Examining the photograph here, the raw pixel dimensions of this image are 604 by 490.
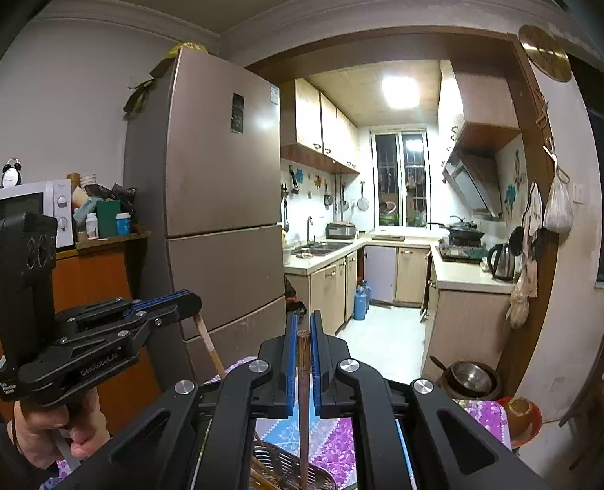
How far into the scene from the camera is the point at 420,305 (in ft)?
8.292

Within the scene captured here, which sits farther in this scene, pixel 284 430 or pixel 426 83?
pixel 426 83

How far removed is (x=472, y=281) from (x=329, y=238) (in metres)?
2.011

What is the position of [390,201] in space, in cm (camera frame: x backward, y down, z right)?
(-308.4, -60.0, 119.2)

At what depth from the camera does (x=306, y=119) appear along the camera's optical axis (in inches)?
68.48

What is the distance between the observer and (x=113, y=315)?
0.143 m

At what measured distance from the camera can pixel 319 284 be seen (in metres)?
1.670

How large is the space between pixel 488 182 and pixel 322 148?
1409 millimetres

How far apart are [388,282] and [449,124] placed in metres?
1.863

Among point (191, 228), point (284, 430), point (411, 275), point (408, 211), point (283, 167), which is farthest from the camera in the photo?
point (408, 211)

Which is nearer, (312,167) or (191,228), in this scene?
(191,228)

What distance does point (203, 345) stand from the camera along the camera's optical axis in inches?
29.65

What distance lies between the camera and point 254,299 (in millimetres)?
974

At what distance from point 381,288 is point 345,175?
5.083ft

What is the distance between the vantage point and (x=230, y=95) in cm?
77.3

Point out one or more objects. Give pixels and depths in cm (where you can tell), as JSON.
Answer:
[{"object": "dark ridged chopstick", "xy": [303, 415]}, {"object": "metal bowl", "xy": [472, 378], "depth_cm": 94.7}, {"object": "microwave", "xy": [32, 208]}, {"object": "tall brown fridge", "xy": [221, 208], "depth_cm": 80.8}, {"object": "orange bowl", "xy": [523, 417]}]

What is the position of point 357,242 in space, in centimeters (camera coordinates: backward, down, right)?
(-270.0, -3.3, 62.9)

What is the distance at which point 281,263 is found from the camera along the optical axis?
1.124 metres
